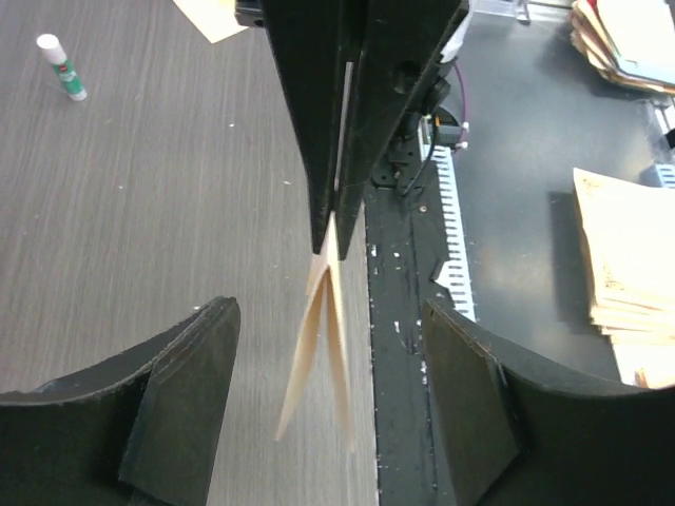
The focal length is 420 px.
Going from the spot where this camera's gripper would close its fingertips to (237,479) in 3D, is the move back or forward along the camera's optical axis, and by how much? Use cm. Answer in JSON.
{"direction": "forward", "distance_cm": 24.5}

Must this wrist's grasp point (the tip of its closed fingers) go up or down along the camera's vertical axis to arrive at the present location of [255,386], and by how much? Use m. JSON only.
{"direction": "down", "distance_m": 0.117}

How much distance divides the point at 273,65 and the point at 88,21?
0.834ft

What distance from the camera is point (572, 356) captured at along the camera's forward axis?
495mm

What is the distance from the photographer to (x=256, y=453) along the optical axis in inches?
15.92

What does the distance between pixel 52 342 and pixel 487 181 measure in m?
0.550

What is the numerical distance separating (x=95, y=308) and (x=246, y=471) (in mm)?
227

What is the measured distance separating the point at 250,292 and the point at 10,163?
31.3 centimetres

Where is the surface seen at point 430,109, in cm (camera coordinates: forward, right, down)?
(46.8, 10.5, -16.6)

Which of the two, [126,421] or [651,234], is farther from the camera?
[651,234]

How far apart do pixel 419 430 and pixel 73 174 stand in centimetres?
48.3

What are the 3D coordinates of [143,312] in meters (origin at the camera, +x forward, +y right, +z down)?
(0.433, -0.205, 0.060)

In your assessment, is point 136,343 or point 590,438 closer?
point 590,438

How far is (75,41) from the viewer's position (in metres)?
0.540

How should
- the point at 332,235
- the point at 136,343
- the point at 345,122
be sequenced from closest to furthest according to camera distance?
the point at 345,122
the point at 332,235
the point at 136,343

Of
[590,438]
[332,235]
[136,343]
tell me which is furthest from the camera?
[136,343]

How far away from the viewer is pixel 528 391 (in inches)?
2.64

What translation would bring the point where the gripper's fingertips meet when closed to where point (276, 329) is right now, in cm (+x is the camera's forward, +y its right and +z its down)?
(30.2, -6.4, 6.3)

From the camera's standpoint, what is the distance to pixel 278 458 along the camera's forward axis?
0.406m

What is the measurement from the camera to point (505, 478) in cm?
7.7

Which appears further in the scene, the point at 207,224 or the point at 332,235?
the point at 207,224

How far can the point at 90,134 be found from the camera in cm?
49.6

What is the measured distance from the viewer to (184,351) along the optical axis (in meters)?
0.094

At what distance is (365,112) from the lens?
0.395 feet

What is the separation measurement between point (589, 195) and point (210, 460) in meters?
0.589

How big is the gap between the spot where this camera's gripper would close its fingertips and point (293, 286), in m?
0.326

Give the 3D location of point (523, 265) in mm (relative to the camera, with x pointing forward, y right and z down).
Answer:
(530, 238, 13)
